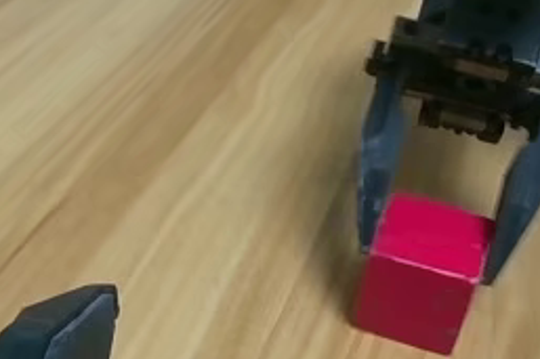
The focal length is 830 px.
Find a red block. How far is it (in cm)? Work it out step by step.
Position in the image: (427, 257)
Opposite edges: (400, 341), (445, 206)
Size in the image = √((445 - 400)² + (341 - 206)²) = 142 px
Actual size ≈ 5.6 cm
Distance = focal length · actual size / size in the image = 830 · 5.6 / 142 = 32.7 cm
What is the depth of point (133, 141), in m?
0.409
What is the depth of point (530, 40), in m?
0.301
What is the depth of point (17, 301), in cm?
32.1
